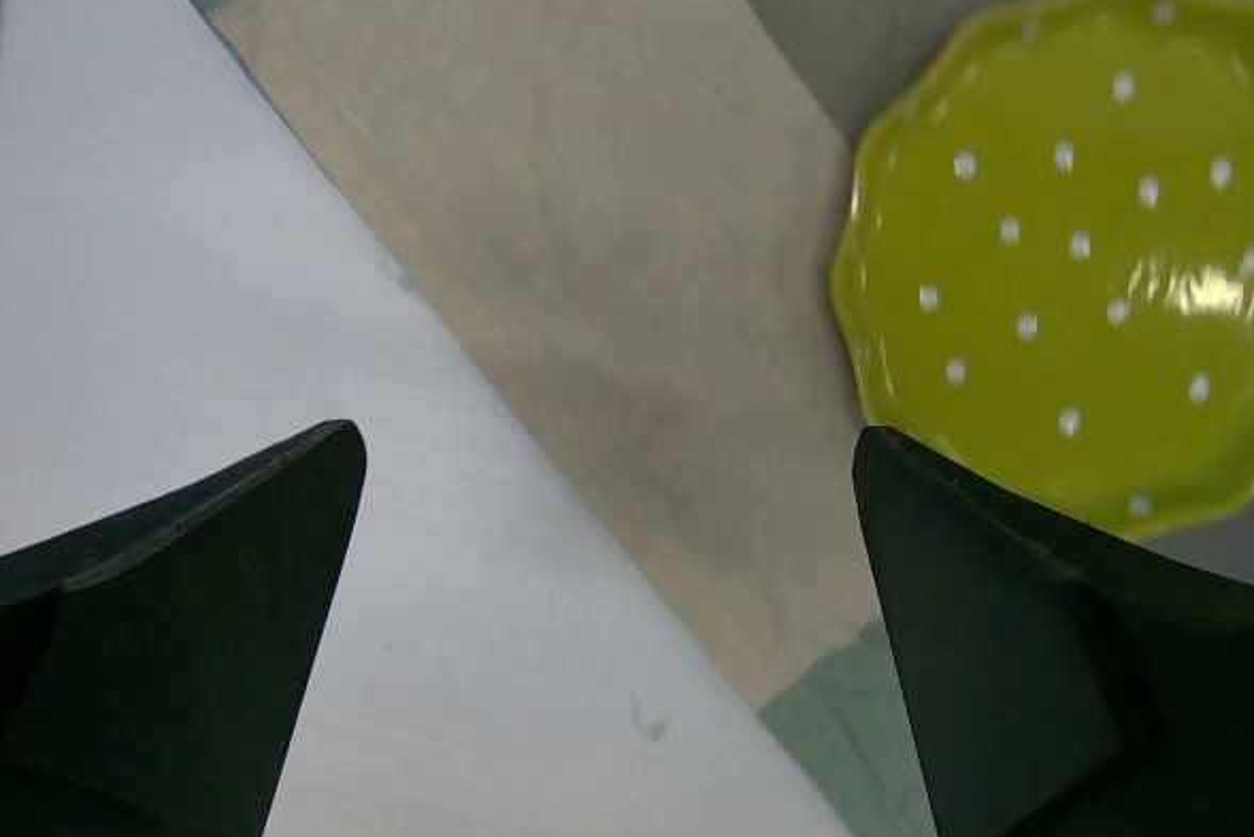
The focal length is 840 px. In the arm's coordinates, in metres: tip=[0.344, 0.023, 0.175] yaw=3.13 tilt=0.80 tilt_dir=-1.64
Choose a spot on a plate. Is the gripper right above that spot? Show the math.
Plate: at (1080, 273)
Spot straight below the gripper: (598, 356)
Error right in the picture ≈ 0.175 m
Error up in the picture ≈ 0.032 m
Picture right, in the arm's axes = (cos(yaw), sin(yaw)) = (cos(3.13), sin(3.13)) = (-1.000, 0.012)
Picture up, in the arm's axes = (-sin(yaw), cos(yaw)) = (-0.012, -1.000)
Move = error right * picture right + error up * picture up = 0.175 * (-1.000, 0.012) + 0.032 * (-0.012, -1.000) = (-0.175, -0.030) m
Target = tip + move = (0.344, 0.023) + (-0.175, -0.030) = (0.169, -0.007) m
Distance to move = sqrt((-0.175)^2 + (-0.030)^2) = 0.178 m
Lined up (within 0.02 m)? 0.178 >= 0.02, so no
